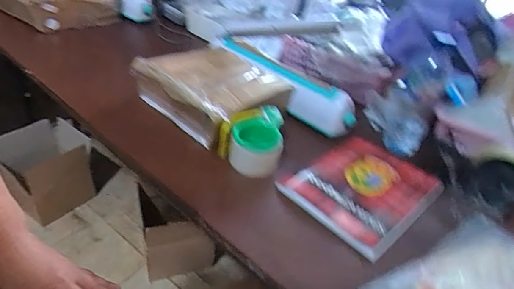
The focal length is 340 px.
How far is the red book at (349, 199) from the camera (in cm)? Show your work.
Edge pixels: (275, 182), (442, 191)
Real size ≈ 28.1 cm
Apparent size = √((442 − 275)² + (191 − 182)²) = 167 px
Distance from the camera = focal length × real size ÷ apparent size = 340 × 28.1 ÷ 167 = 57.2 cm
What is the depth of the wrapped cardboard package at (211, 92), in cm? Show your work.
Edge pixels: (131, 65), (292, 90)
Real size ≈ 33.8 cm
Apparent size = √((292 − 131)² + (90 − 65)²) = 163 px
Distance from the camera = focal length × real size ÷ apparent size = 340 × 33.8 ÷ 163 = 70.5 cm
